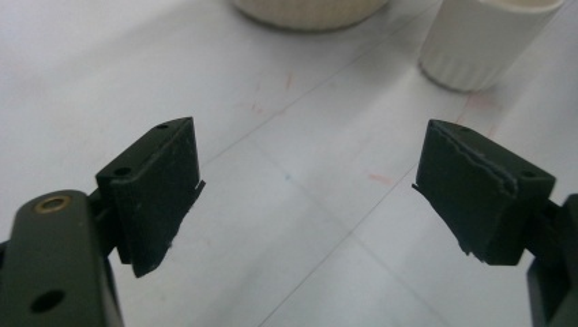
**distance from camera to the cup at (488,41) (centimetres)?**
18.4 cm or so.

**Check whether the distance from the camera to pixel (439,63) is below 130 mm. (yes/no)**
No.

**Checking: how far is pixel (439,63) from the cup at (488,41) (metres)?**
Somewhere around 0.034 m.

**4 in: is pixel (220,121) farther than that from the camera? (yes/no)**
Yes.

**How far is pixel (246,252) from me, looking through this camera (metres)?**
Roughly 0.161 m.

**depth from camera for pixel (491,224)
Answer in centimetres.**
Depth: 7.4 cm.

